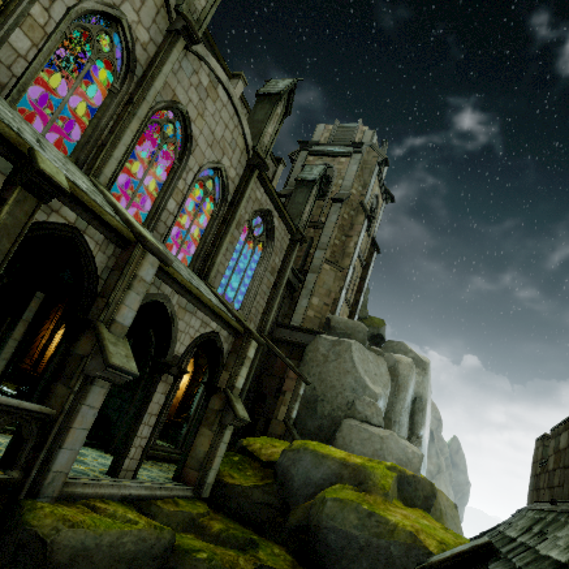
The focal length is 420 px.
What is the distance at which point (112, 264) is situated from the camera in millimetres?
9889

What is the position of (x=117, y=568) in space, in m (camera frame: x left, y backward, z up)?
(3.25, -8.02, -5.58)

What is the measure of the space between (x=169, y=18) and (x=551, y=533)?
16.6 metres

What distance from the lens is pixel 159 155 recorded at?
22.0m

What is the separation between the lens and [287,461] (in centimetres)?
1416

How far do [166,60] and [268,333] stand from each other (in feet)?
47.8

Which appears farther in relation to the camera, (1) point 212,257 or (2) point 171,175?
(1) point 212,257

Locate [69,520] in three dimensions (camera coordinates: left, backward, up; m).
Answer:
(3.91, -7.59, -4.33)

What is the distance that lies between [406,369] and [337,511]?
1537cm

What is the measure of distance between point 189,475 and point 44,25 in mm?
12824

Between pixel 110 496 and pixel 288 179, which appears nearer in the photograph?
pixel 110 496

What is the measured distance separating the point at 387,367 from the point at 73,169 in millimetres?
20514

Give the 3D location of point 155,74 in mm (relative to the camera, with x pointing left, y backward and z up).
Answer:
(3867, -13375, 6304)

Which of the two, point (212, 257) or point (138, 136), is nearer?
point (138, 136)

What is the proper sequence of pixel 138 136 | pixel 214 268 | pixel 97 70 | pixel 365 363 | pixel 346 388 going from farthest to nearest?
1. pixel 97 70
2. pixel 365 363
3. pixel 346 388
4. pixel 214 268
5. pixel 138 136

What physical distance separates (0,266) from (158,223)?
7.73 meters

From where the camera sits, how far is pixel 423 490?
13706mm

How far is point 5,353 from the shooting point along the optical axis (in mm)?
10238

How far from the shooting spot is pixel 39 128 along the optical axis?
2413cm

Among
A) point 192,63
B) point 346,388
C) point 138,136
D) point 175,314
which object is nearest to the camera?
point 175,314

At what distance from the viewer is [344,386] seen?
2086cm

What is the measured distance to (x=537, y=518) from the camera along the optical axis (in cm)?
807

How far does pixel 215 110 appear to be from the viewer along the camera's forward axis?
16.7 m
